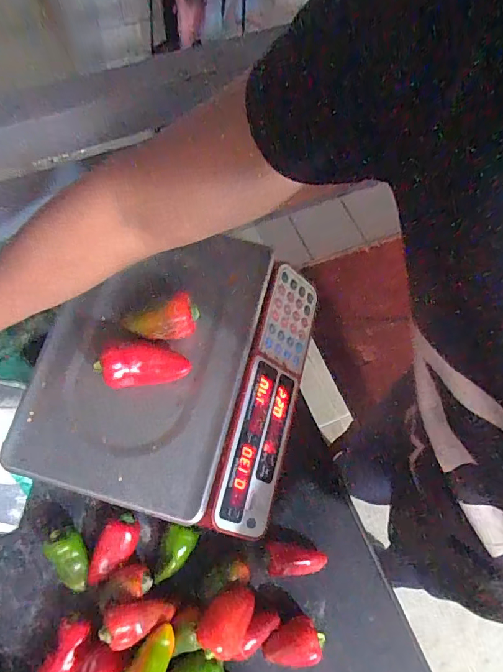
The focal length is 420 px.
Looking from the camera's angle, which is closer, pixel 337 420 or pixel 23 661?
pixel 23 661

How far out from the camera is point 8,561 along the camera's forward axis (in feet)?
1.480

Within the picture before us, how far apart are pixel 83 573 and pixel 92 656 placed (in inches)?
3.39

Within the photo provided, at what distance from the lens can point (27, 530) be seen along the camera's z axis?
466mm

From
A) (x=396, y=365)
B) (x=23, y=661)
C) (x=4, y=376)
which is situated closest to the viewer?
(x=23, y=661)

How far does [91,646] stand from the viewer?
0.402 m

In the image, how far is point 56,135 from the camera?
49.6 centimetres

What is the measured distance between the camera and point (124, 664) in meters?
0.393

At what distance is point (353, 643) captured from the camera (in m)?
0.454

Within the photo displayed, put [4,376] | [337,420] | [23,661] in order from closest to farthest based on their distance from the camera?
[23,661], [4,376], [337,420]

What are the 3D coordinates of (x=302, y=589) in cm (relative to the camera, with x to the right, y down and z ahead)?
(6.2, 31.4, 48.4)

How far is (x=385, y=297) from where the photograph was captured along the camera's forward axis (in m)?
0.944

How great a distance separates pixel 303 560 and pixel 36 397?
0.364 metres

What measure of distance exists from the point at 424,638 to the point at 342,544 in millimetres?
848

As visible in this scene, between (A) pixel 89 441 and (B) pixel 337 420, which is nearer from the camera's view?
(A) pixel 89 441

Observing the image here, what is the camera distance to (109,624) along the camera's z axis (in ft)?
1.304

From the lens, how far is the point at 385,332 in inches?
37.89

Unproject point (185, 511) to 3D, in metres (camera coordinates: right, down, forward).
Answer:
(-0.070, 0.187, 0.413)

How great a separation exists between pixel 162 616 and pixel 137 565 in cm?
6.4

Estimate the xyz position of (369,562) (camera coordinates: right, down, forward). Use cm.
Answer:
(14.2, 28.1, 49.6)

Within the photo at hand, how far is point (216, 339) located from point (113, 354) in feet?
0.392

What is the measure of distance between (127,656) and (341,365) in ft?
2.351

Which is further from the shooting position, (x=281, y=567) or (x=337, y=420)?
(x=337, y=420)
